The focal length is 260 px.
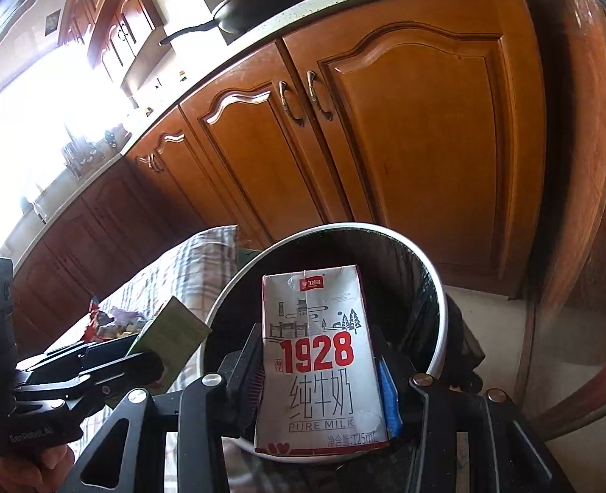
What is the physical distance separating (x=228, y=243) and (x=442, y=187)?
421 millimetres

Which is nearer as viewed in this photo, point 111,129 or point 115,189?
point 115,189

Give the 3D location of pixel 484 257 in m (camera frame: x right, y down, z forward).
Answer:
(0.427, 0.019, 0.511)

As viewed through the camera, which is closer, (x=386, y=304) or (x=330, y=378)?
(x=330, y=378)

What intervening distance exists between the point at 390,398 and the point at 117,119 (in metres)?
2.28

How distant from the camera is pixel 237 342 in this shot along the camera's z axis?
236 millimetres

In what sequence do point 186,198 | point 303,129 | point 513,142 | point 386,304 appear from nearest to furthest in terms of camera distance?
point 386,304, point 513,142, point 303,129, point 186,198

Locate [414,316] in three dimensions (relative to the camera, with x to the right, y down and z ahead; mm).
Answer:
(90, 56, 194)

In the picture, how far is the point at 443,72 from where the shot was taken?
308 mm

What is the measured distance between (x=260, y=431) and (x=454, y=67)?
0.48 m

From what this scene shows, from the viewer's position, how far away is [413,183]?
19.82 inches

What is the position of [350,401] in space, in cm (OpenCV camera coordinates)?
(1.7, 5.6, 8.2)

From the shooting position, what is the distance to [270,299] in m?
0.12

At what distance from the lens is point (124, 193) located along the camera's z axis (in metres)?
1.30

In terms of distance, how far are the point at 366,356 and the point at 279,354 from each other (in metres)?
0.04

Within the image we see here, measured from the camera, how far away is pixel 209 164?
2.787ft

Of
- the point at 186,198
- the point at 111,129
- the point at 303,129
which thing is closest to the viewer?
the point at 303,129

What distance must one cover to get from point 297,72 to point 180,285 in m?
0.45

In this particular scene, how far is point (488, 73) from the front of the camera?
0.854 feet

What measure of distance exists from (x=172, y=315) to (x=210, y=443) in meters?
0.10

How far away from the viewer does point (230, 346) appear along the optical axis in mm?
227

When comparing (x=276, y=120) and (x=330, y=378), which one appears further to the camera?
(x=276, y=120)

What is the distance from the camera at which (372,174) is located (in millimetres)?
548
